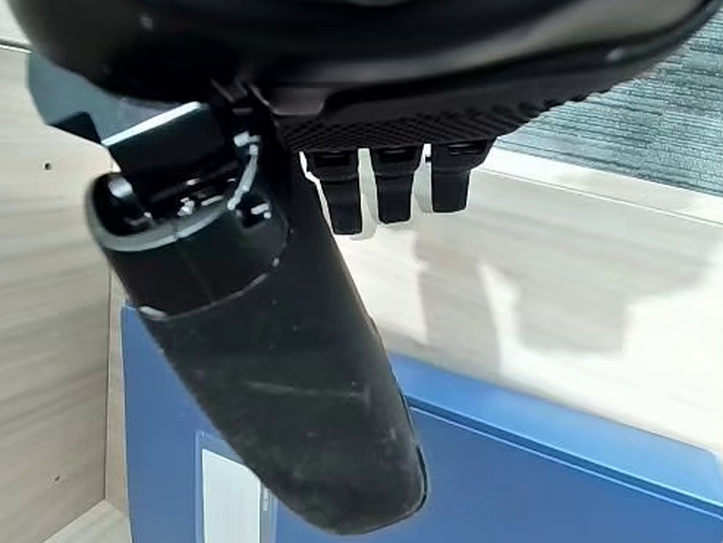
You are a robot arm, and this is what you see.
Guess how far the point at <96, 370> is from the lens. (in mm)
345
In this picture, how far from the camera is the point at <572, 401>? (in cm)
22
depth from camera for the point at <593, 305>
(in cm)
21
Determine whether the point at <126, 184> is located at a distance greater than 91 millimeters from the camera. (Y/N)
N.
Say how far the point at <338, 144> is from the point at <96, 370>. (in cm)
36
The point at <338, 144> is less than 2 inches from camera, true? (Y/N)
N.
